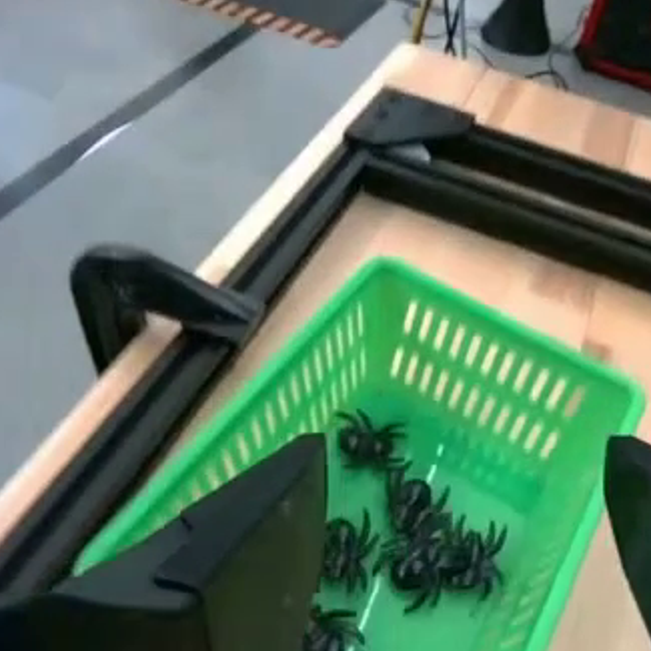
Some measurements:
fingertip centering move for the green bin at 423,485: 6mm to the left and 76mm down
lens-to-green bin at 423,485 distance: 245mm
